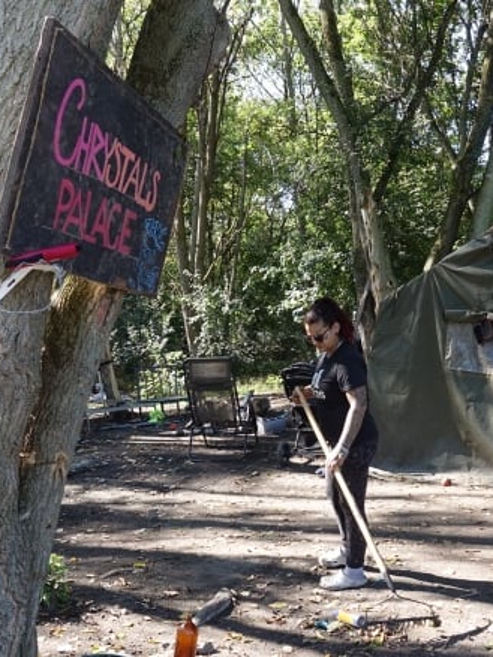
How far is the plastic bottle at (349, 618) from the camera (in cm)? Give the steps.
Edge pixels: (335, 617), (368, 621)
Physical size ≈ 18.4 cm
Size in pixels = √((368 − 335)² + (621 − 617)²) = 33 px
Focal length ≈ 910 px
Depth = focal length × physical size ÷ size in pixels = 910 × 18.4 ÷ 33 = 507.4 cm
